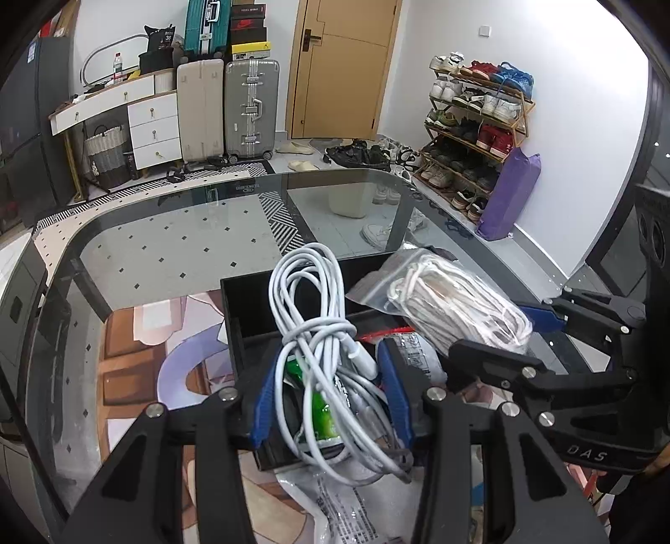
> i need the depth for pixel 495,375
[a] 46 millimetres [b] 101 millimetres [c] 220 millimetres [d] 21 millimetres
[b] 101 millimetres
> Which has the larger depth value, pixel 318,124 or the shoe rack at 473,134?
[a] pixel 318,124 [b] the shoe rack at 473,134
[a] pixel 318,124
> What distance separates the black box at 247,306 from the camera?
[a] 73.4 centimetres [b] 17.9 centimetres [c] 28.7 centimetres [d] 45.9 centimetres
[b] 17.9 centimetres
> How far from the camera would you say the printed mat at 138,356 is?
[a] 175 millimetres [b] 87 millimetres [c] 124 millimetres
[a] 175 millimetres
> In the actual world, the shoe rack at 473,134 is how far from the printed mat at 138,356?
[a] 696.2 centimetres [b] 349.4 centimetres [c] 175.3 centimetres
[c] 175.3 centimetres
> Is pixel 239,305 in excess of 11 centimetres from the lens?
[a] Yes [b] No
[a] Yes
